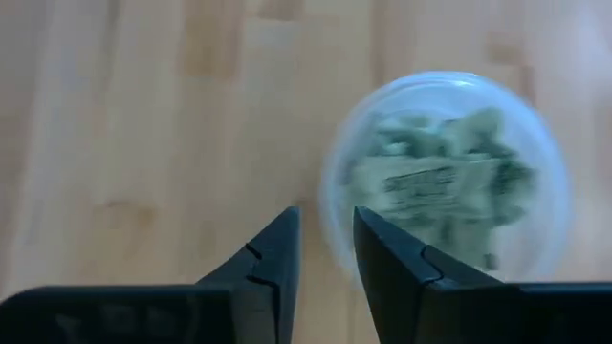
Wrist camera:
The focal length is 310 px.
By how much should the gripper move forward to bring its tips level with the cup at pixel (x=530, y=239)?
0.021 meters

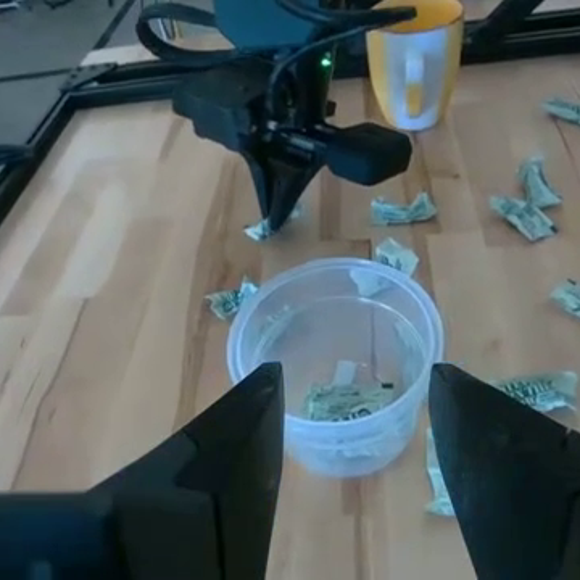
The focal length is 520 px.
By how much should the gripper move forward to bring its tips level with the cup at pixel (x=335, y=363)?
0.212 meters

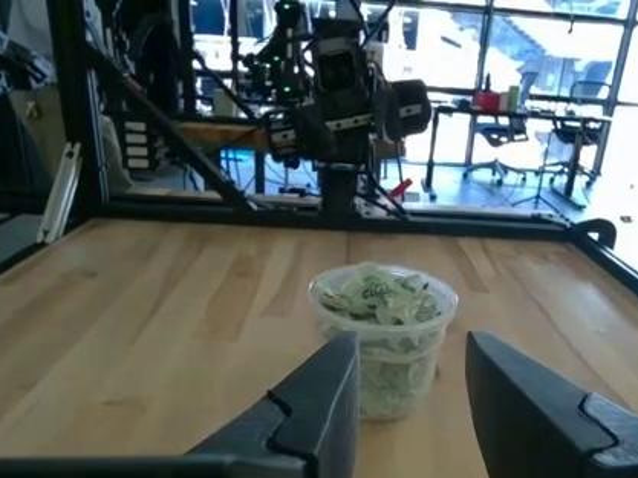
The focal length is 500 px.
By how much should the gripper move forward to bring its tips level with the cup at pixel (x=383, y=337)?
0.178 meters

